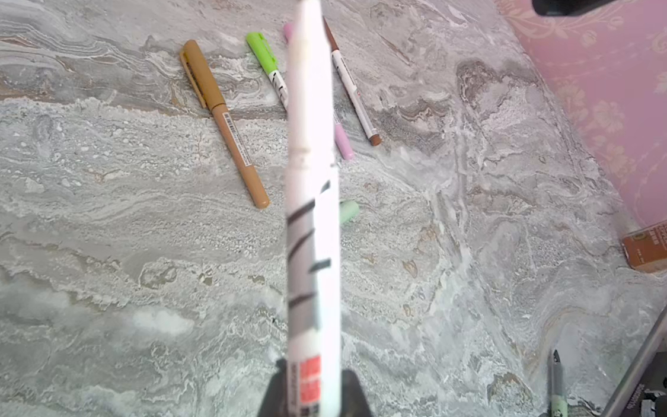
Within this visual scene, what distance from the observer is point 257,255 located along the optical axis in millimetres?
278

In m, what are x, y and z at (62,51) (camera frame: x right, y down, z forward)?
(-0.185, -0.100, 0.255)

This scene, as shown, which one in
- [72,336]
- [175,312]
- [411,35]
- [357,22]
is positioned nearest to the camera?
[72,336]

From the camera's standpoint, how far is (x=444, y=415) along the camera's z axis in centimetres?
31.3

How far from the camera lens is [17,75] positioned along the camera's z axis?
23.5cm

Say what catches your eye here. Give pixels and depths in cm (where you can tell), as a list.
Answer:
- white pen [310,183]: 7.3 cm
- tan capped pen [224,115]: 29.4 cm
- pink pen [342,140]
- brown-capped pen [353,91]: 38.2 cm
- lime-capped pen [267,63]: 33.6 cm

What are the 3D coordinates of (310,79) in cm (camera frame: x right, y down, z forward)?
(-0.5, -2.3, 7.4)

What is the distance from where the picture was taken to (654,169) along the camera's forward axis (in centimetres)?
62.9

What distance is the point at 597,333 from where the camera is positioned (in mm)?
453

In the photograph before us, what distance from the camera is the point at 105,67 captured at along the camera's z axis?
26.7 cm

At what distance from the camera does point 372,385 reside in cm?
29.0

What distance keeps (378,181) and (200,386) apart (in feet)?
0.69

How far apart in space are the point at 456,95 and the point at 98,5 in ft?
1.28

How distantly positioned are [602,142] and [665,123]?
82mm

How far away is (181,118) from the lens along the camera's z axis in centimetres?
28.4

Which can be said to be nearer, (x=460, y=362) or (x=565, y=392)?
(x=460, y=362)

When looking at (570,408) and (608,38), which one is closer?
(570,408)

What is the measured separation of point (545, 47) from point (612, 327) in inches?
17.50
